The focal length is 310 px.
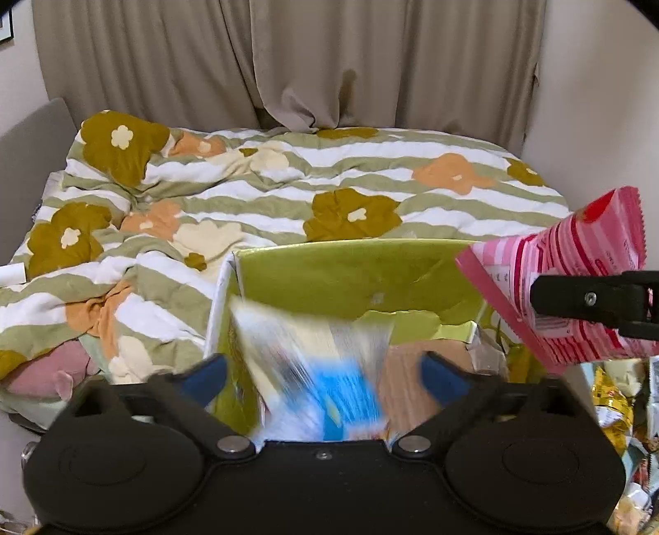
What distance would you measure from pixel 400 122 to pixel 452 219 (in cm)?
67.0

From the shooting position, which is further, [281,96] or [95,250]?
[281,96]

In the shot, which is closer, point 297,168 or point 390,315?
point 390,315

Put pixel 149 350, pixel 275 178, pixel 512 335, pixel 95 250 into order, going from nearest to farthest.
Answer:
pixel 512 335 → pixel 149 350 → pixel 95 250 → pixel 275 178

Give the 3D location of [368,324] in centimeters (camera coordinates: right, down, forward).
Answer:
(3.7, 3.8, 26.6)

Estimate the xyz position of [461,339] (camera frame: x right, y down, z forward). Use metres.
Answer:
(0.135, 0.058, 0.278)

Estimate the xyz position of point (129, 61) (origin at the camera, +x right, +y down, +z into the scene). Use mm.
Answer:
(-723, -808, 721)

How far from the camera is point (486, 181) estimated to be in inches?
31.52

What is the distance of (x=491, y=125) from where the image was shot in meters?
1.060

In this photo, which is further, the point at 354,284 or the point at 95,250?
the point at 95,250

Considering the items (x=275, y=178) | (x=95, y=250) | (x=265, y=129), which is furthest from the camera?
(x=265, y=129)

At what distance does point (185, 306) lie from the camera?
0.472m

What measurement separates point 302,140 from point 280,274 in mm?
778

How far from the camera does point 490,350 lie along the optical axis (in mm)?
247

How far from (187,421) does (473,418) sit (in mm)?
73

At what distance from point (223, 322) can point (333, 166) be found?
2.462ft

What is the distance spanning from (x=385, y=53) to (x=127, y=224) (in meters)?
1.000

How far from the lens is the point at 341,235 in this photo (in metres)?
0.651

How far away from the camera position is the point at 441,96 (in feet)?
3.233

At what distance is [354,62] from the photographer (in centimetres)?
83.7

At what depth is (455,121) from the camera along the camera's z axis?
3.477 feet

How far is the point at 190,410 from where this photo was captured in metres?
0.071

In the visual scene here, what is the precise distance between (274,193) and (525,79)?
1.146m
